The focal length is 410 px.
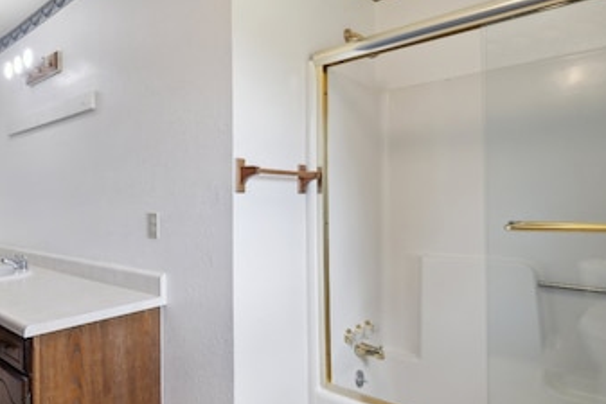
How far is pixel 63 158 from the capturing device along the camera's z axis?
2.05 meters

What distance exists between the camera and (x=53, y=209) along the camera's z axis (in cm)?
213

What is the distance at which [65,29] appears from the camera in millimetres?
2027

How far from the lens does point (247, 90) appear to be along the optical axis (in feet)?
4.85

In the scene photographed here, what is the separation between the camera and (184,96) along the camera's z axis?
1530mm

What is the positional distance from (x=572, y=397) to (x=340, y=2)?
6.50 ft

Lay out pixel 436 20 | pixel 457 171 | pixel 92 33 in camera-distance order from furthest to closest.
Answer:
pixel 457 171
pixel 92 33
pixel 436 20

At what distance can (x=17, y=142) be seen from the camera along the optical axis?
2.41 meters

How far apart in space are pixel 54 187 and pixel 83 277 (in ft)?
1.95

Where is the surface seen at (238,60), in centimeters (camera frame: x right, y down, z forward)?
(-25, -51, 143)

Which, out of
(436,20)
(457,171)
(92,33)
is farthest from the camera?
(457,171)

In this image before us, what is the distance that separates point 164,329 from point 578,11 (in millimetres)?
2193

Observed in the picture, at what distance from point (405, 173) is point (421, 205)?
0.63 ft

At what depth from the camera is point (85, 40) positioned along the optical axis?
1.91m

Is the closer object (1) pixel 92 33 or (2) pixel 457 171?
(1) pixel 92 33

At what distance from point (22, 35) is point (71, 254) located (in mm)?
1554

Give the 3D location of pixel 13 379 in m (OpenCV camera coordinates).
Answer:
(-1.00, 0.61, 1.26)

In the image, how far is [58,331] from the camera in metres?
1.28

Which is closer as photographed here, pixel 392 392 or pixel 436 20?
pixel 436 20

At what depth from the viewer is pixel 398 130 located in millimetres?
2348

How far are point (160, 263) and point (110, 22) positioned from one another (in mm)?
1165

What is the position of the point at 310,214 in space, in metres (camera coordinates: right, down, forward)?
(0.01, 0.05, 1.84)

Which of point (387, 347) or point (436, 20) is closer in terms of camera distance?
point (436, 20)
